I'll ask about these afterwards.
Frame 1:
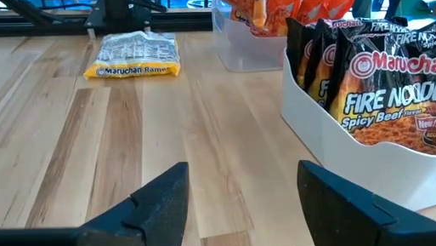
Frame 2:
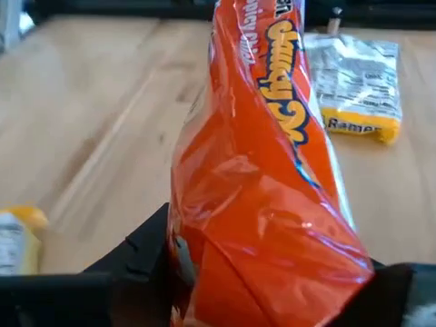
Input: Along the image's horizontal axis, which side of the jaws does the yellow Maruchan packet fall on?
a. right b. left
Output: a
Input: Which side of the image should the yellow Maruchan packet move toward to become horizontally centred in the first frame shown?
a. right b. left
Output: a
